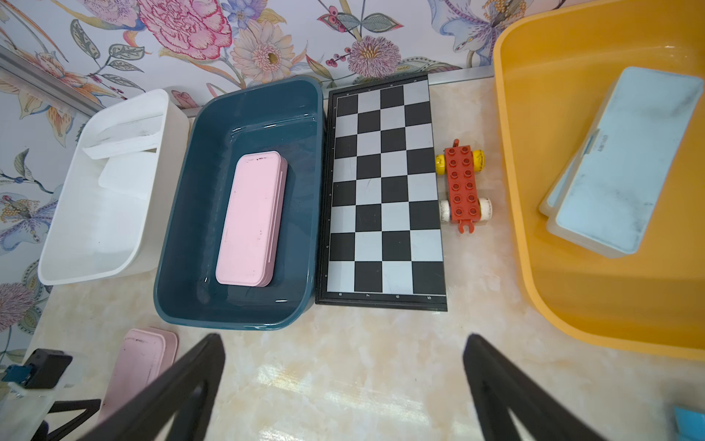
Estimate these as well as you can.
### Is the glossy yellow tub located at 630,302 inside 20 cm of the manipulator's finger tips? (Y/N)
N.

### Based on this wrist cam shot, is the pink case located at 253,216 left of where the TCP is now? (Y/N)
Y.

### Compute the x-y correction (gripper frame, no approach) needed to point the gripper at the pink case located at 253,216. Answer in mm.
left by 144; down by 89

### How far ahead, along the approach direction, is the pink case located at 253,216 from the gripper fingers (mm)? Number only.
275

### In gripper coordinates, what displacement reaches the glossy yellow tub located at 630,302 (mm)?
right by 296; down by 105; forward by 130

